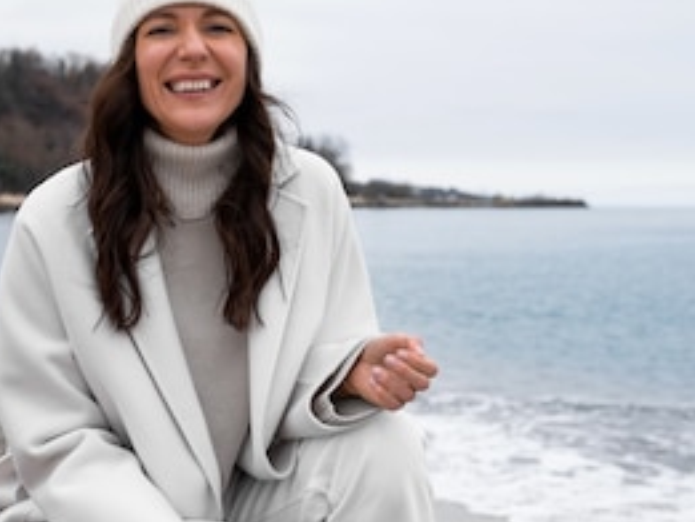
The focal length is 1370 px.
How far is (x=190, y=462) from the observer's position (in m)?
2.60

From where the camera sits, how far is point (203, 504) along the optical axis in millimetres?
2601

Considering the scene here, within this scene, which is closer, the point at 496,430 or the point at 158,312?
the point at 158,312

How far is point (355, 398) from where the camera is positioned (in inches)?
105

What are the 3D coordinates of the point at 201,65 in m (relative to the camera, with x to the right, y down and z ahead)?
(-0.29, -0.38, 2.68)

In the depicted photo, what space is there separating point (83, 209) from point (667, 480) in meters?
6.73

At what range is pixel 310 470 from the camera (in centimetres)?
265

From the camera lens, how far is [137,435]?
260 cm

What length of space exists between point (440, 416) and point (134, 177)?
8.88m

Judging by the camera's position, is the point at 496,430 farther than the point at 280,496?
Yes

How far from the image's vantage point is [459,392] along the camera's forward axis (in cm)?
1372

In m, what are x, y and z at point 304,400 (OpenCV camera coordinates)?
(-0.08, 0.27, 2.64)

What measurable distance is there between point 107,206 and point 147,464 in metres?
0.51

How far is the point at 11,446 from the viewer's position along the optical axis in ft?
8.60

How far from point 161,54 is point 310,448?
823 millimetres

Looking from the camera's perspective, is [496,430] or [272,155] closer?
[272,155]

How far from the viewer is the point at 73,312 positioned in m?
2.65

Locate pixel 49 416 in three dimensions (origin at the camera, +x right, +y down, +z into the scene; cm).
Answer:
(-58, 30, 262)

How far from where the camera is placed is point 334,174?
9.62ft

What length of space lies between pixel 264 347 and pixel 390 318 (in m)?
23.5

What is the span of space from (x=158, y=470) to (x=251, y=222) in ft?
1.73
